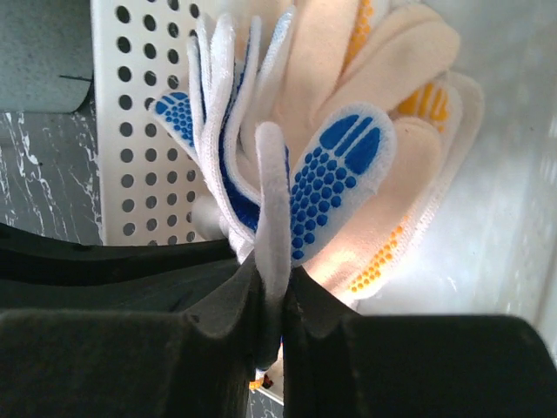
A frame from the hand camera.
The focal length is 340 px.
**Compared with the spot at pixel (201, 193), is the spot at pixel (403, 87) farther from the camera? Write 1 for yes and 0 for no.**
0

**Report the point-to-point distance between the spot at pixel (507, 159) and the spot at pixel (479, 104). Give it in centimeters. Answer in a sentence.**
Measured point to point, the spot at pixel (507, 159) and the spot at pixel (479, 104) are 2.7 centimeters apart.

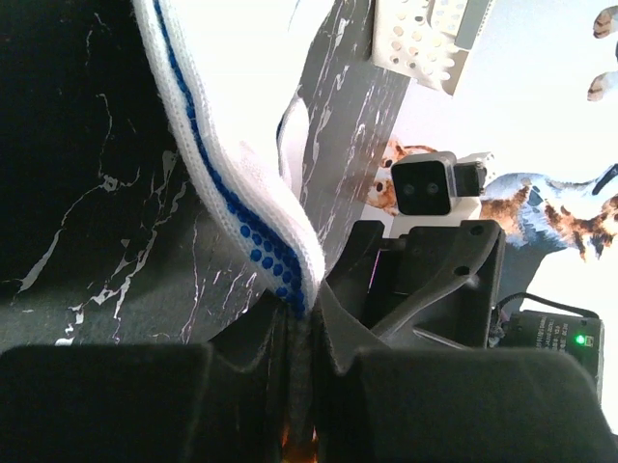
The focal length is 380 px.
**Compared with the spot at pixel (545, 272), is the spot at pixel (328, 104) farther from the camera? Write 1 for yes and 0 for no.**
0

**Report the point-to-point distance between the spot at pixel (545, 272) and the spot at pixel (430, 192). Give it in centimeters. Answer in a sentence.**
Measured point to point, the spot at pixel (545, 272) and the spot at pixel (430, 192) are 53.0 centimeters apart.

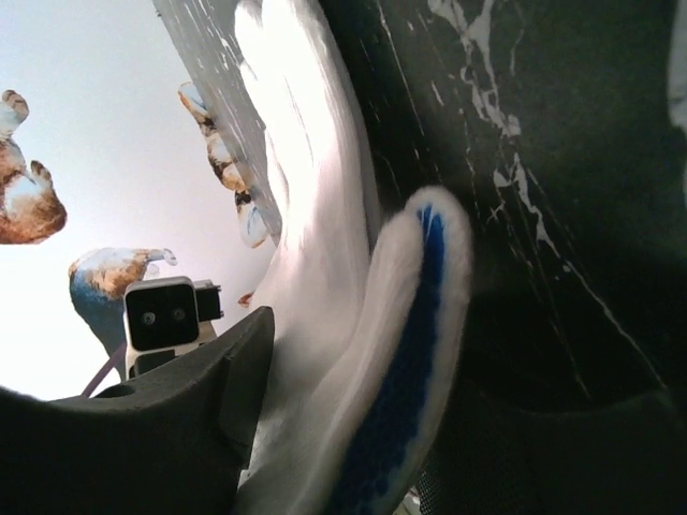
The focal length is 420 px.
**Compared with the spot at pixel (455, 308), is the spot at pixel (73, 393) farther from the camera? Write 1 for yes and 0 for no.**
1

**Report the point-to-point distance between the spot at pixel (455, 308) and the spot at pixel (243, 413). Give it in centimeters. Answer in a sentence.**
Measured point to point, the spot at pixel (455, 308) and the spot at pixel (243, 413) are 5.6 centimeters apart.

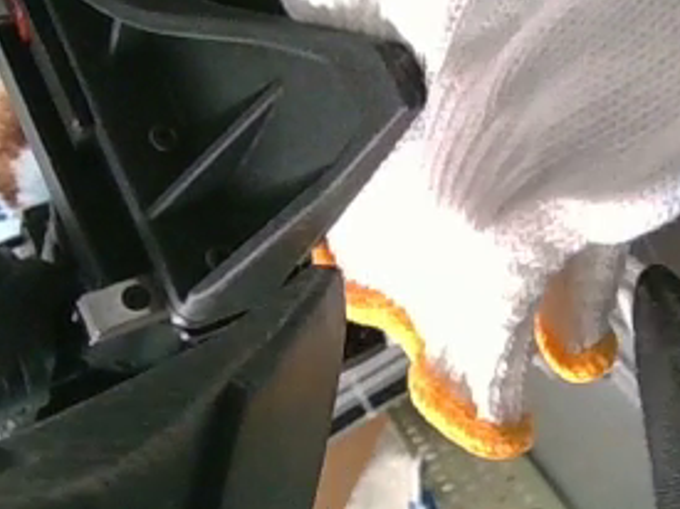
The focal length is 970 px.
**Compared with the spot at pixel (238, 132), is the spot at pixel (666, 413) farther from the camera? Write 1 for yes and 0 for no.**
0

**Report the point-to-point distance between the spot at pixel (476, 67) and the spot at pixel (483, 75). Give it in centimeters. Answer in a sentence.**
Measured point to point, the spot at pixel (476, 67) and the spot at pixel (483, 75) are 0.3 centimeters apart.

